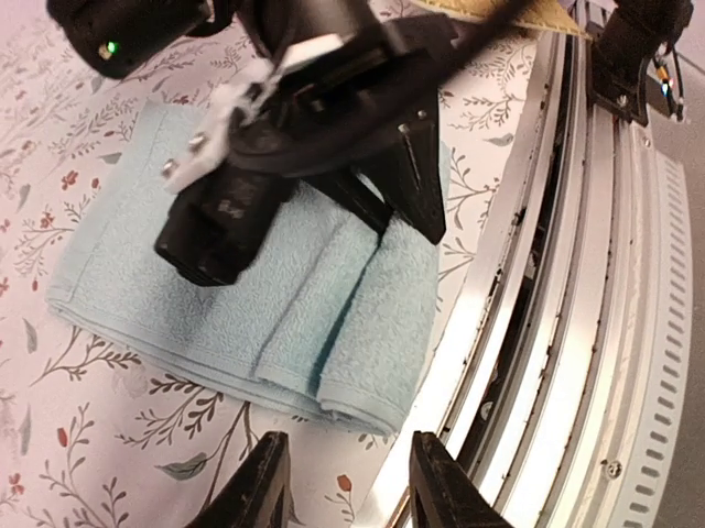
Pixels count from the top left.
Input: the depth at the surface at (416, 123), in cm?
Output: Somewhere near 16.1 centimeters.
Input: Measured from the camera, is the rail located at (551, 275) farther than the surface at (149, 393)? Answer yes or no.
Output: yes
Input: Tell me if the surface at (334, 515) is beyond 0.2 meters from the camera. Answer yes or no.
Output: no
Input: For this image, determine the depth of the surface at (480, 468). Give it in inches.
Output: That's 6.3 inches.
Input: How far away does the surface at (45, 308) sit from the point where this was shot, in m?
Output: Looks like 0.180 meters.
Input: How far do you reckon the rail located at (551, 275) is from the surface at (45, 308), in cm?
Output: approx 31.1 centimeters
